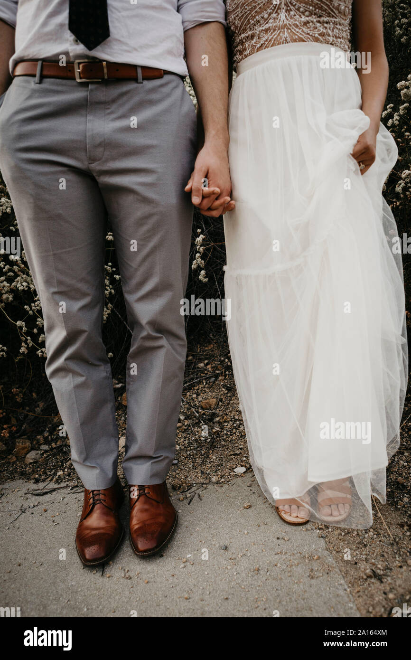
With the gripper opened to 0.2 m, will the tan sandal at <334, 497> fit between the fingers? yes
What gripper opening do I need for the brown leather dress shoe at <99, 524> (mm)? 106 mm
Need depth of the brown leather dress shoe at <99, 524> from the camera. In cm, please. 110.7 cm
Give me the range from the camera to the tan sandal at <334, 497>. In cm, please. 111.2 cm
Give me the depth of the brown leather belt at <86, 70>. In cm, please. 96.6 cm
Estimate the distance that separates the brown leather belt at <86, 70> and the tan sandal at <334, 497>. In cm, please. 109.7 cm
